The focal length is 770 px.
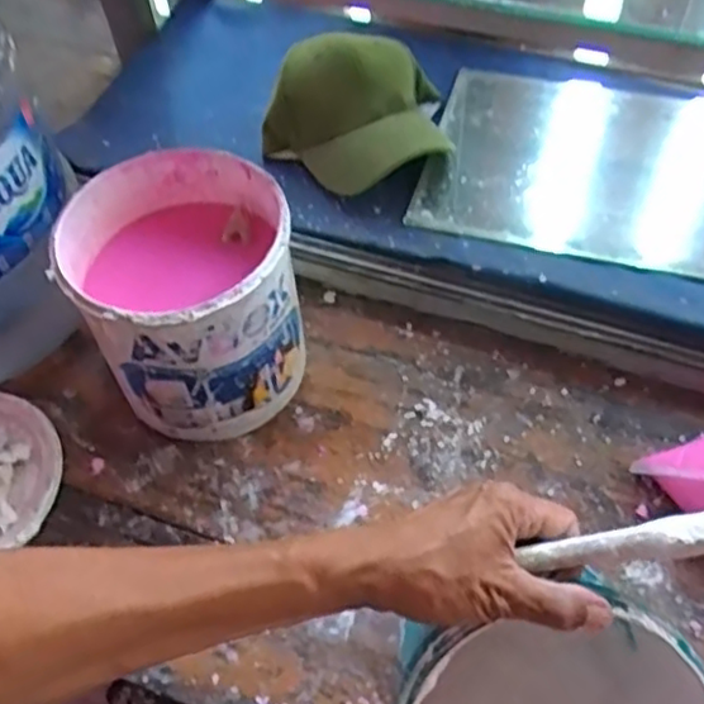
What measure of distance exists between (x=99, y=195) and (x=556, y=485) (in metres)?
0.462

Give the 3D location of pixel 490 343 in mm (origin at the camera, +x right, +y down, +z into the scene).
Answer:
(138, -8, 765)

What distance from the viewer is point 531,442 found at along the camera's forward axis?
2.273ft

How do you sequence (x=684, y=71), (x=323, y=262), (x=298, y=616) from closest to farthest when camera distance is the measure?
(x=298, y=616), (x=323, y=262), (x=684, y=71)

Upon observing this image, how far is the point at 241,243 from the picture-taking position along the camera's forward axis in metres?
0.670

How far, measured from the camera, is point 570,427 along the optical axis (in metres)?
0.699

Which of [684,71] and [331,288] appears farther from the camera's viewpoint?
[684,71]

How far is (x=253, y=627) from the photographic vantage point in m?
0.359

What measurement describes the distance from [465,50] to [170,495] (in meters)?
0.726

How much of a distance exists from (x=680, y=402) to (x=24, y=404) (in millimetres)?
610

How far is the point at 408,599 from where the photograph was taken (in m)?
0.371

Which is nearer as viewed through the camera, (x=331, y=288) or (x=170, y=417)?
(x=170, y=417)

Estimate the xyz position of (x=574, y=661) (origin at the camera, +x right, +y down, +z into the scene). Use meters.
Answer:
(0.143, 0.199, 0.495)

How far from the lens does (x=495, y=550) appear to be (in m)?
0.382

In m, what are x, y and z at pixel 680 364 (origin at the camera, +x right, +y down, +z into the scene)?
(0.300, 0.011, 0.701)

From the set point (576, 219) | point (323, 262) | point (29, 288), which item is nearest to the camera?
point (29, 288)

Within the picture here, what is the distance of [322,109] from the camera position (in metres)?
0.844

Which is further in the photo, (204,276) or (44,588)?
(204,276)

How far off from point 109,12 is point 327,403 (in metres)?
0.664

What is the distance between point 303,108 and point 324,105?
2.5cm

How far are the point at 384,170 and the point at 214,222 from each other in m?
0.206

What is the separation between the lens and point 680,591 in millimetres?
607

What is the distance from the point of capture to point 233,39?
0.990 meters
